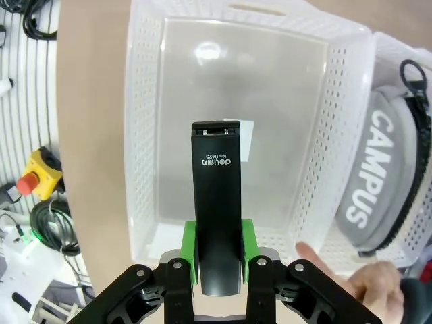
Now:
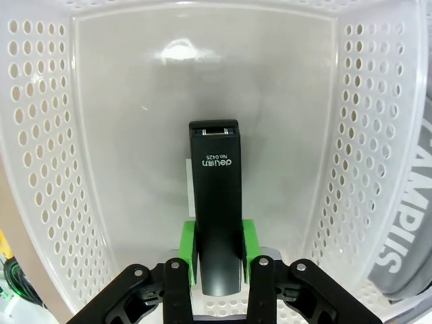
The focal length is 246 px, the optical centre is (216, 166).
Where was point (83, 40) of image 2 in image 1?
[169, 34]
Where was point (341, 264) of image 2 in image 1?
[318, 204]
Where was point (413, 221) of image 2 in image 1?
[376, 186]
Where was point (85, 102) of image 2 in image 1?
[164, 73]
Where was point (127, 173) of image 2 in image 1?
[183, 123]
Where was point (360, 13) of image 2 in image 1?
[341, 41]
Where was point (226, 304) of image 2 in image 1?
hidden
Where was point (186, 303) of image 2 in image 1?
on the gripper
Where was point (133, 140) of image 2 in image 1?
[192, 102]
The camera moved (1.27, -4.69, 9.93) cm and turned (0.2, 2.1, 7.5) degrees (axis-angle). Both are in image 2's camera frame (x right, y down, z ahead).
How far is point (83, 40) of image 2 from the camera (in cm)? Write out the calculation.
Match in image 1: (169, 34)
Lens distortion: too large to triangulate
Depth ≈ 13.4 cm
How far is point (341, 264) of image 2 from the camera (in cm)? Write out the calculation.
Match in image 1: (318, 204)
Lens distortion: too large to triangulate
Depth ≈ 16.3 cm
